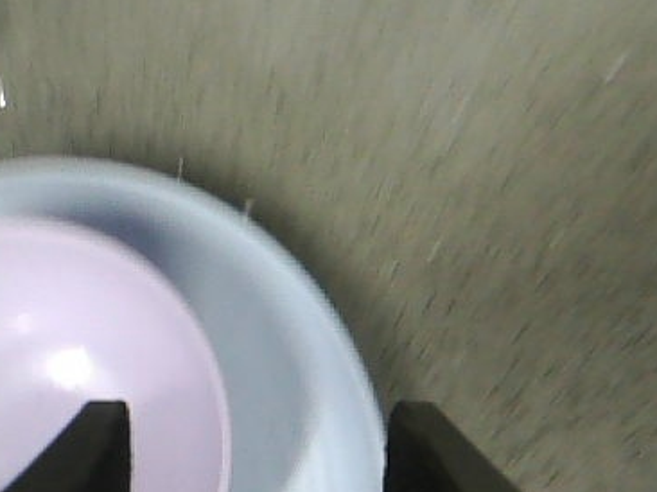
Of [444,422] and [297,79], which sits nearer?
[444,422]

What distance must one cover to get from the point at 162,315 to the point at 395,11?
0.17m

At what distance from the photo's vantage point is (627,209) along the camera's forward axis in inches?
13.89

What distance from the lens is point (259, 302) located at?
0.30 m

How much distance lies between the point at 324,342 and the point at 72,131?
133mm

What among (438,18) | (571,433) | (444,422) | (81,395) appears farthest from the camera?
(438,18)

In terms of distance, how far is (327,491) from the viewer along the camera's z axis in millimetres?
296

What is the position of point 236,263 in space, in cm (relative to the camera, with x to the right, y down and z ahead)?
(-3.2, 0.6, 30.5)

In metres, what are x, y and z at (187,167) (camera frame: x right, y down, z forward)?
(-0.055, -0.030, 0.343)

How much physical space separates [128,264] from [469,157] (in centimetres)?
14.8

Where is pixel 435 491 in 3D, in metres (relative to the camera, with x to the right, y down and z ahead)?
(0.011, 0.026, 0.094)

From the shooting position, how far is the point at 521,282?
13.40 inches

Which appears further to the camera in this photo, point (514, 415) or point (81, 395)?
point (514, 415)

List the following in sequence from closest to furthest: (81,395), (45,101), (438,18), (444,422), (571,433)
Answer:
(444,422) < (81,395) < (571,433) < (45,101) < (438,18)

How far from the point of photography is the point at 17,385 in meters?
0.30

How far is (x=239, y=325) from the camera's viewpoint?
0.30 metres

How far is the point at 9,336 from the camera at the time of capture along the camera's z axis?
304mm

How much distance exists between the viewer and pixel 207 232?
30.5cm

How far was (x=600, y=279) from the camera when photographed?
343 millimetres

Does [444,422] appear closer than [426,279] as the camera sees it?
Yes

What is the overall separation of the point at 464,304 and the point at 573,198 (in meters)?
0.06

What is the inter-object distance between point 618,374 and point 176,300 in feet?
0.55

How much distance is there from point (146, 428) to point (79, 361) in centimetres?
3.3
